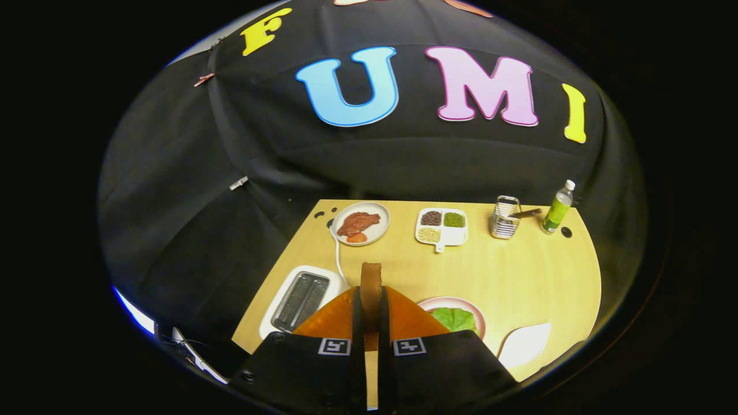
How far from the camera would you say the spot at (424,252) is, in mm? 517 mm
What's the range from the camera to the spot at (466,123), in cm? 45.4 cm
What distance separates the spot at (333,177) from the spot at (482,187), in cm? 59.0 cm
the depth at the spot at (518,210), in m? 0.444 m
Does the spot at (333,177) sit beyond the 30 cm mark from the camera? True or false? true
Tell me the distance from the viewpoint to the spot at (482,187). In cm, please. 61.5 cm
